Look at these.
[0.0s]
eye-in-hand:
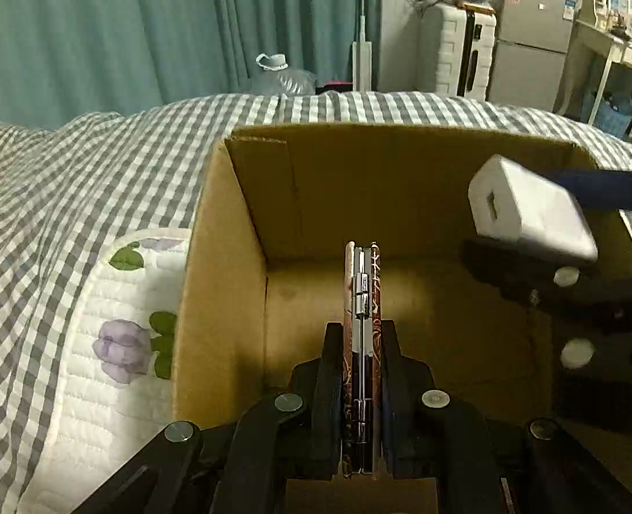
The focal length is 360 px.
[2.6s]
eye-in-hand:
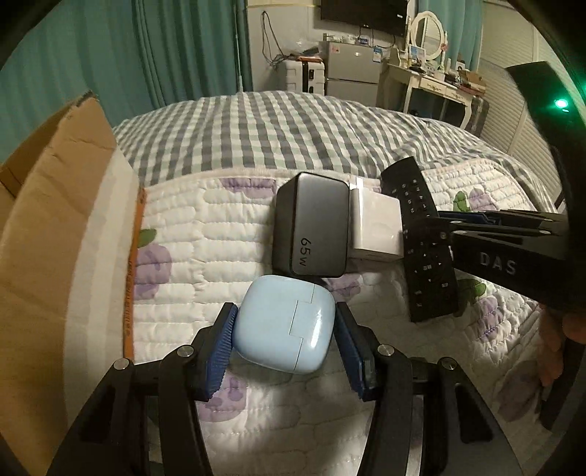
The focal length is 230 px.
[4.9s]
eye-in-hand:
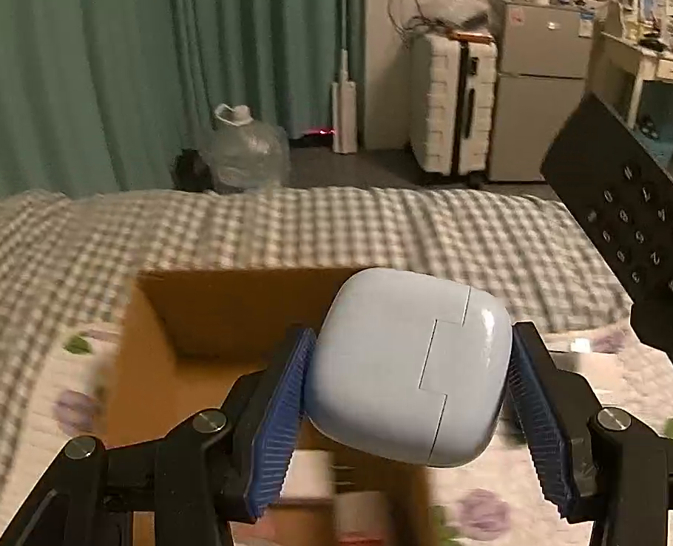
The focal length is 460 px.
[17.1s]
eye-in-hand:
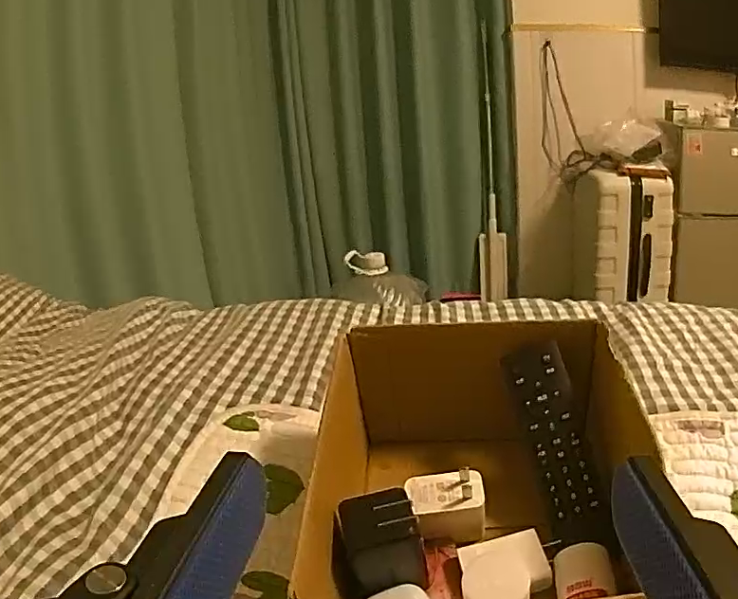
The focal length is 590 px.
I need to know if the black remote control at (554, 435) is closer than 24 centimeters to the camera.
no

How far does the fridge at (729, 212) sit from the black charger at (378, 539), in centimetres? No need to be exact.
184 centimeters

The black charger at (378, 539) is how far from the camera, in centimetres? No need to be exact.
29 centimeters

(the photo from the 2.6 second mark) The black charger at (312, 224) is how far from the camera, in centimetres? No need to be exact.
13 centimeters

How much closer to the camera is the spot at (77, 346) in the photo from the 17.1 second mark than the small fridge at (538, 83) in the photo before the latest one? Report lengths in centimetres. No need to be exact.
96 centimeters

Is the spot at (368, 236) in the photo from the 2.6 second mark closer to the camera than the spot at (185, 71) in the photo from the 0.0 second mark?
yes

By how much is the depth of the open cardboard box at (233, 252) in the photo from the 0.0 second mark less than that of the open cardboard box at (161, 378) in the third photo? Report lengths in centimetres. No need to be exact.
17 centimeters

